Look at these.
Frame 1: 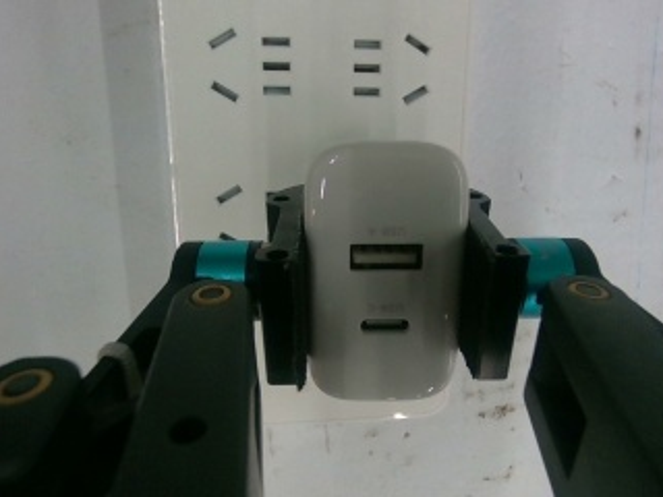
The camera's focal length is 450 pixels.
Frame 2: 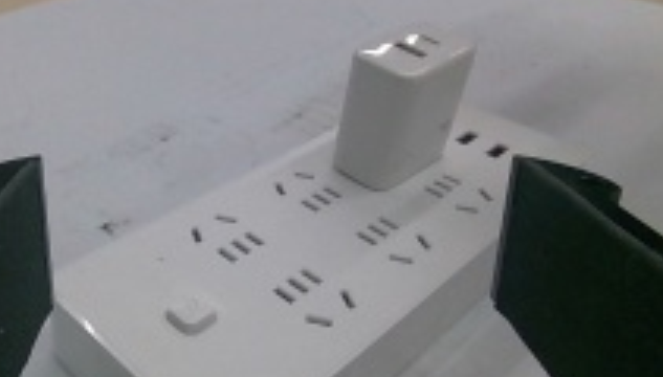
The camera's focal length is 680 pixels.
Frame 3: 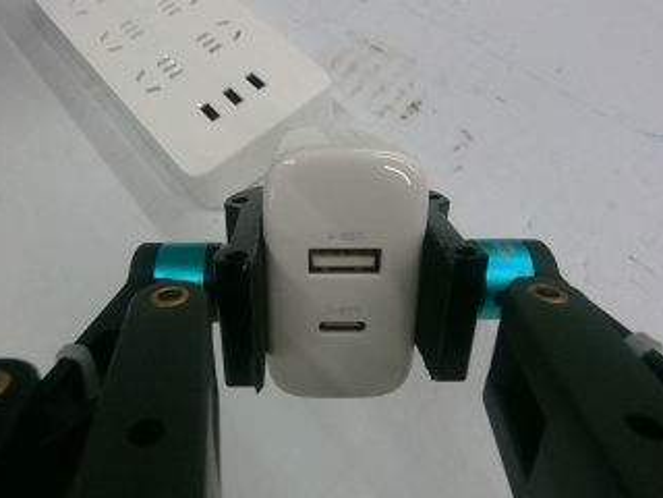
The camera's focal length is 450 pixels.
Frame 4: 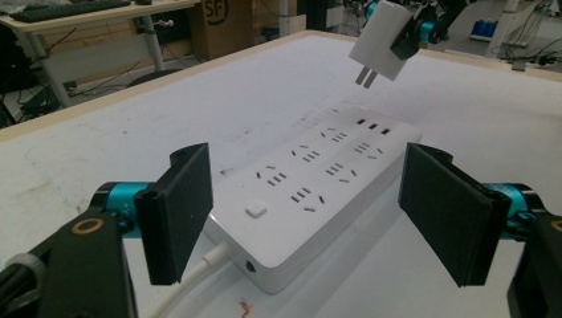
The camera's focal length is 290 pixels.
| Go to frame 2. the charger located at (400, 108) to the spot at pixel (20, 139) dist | 0.194 meters |
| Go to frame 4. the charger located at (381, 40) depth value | 0.227 meters |
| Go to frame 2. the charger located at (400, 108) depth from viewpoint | 0.245 meters |
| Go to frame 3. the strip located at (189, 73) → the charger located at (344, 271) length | 0.177 meters |
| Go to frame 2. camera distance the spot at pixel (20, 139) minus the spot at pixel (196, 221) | 0.085 meters |
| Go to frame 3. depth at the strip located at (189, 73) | 0.226 meters |
